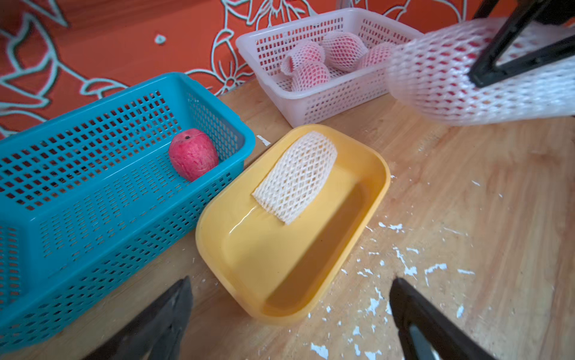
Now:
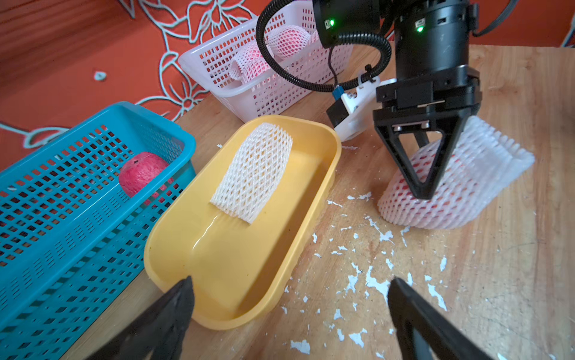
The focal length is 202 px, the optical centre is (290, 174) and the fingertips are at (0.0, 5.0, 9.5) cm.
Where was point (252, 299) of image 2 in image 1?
[285, 300]
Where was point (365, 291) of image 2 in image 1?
[384, 317]
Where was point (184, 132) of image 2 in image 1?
[244, 125]
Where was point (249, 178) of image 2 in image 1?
[294, 183]
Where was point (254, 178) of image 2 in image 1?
[299, 183]
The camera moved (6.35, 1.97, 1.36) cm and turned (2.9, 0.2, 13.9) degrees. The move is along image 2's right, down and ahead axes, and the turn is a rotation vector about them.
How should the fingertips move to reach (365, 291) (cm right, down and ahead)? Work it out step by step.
Match in image 1: (384, 317)
Lens distortion: small
Without the rotation = (384, 317) rotated by (-2.9, -0.2, -13.9) degrees = (420, 304)
Disparity in x = 420 - 365 = 55 px
Pixels from centre = 420 - 290 = 130 px
Depth = (focal length * move right - pixels from centre * move ahead) / disparity = (202 * 6.35 - 130 * 1.36) / 55 = (1282.7 - 176.8) / 55 = 1105.9 / 55 = 20.1 cm
Right of the camera ≈ 7.4 cm
Down from the camera ≈ 11.0 cm
Offset = (right, down, depth) - fingertips = (7.4, 11.0, 20.1) - (0.0, 5.0, 9.5) = (7.4, 6.0, 10.6) cm
If I closed now, would that point be between the fingertips? no
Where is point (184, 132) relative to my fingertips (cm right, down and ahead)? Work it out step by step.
Match in image 1: (244, 125)
Lens distortion: small
Without the rotation = (244, 125) rotated by (-2.9, -0.2, -13.9) degrees = (235, 148)
Disparity in x = 235 - 184 = 51 px
Pixels from centre = 235 - 290 = -55 px
Depth = (focal length * move right - pixels from centre * move ahead) / disparity = (202 * 6.35 - (-55) * 1.36) / 51 = (1282.7 - (-74.8)) / 51 = 1357.5 / 51 = 26.6 cm
Right of the camera ≈ -14.2 cm
Down from the camera ≈ -5.2 cm
Offset = (right, down, depth) - fingertips = (-14.2, -5.2, 26.6) - (0.0, 5.0, 9.5) = (-14.2, -10.2, 17.1) cm
If I closed now, would that point be between the fingertips? no
